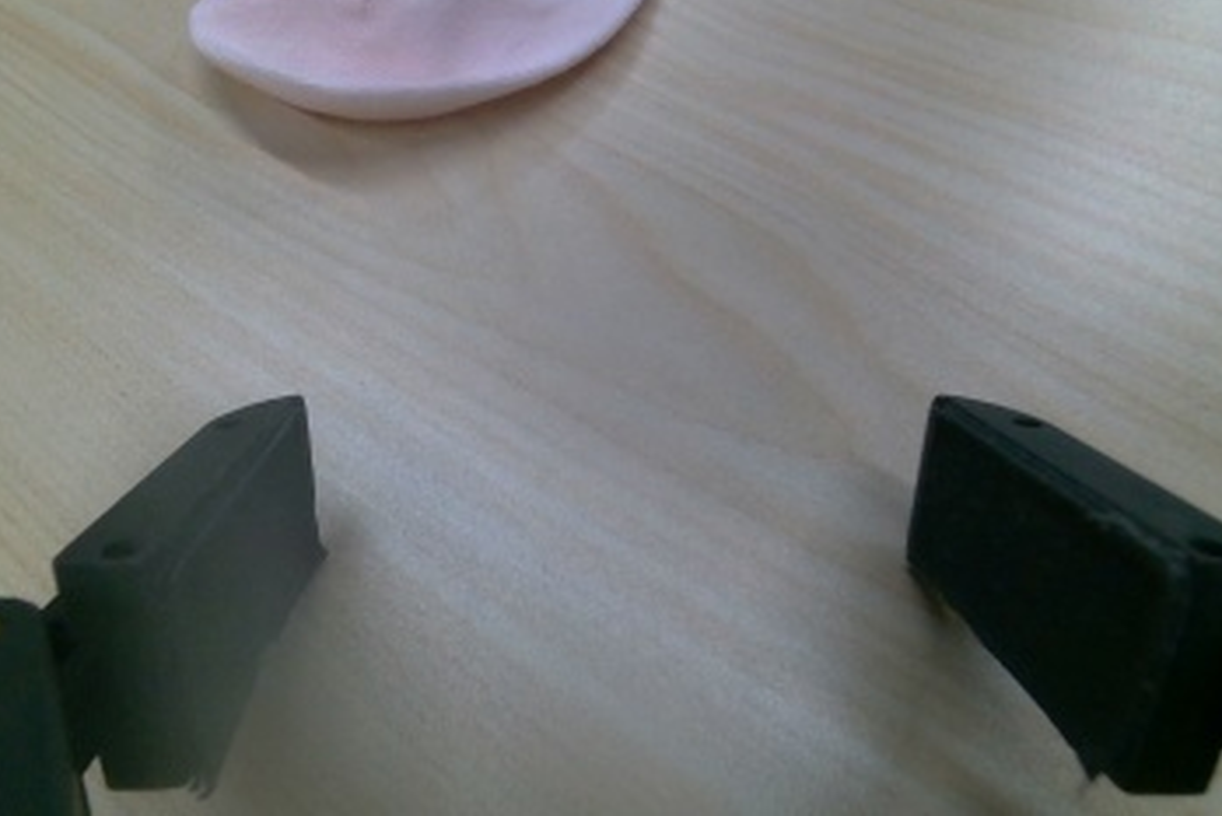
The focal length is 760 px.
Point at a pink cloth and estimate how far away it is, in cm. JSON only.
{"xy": [369, 47], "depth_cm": 14.7}
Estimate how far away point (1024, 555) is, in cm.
7.2
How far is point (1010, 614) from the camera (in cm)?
7.4
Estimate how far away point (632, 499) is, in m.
0.105
